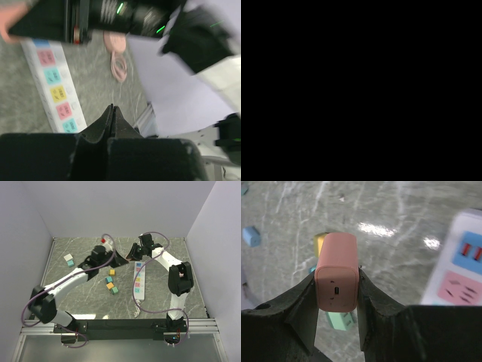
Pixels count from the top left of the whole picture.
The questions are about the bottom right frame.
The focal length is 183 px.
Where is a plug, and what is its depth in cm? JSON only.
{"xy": [336, 255], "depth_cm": 11.9}
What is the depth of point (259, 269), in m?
0.586
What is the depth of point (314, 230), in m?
0.338
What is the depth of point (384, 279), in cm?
26.9
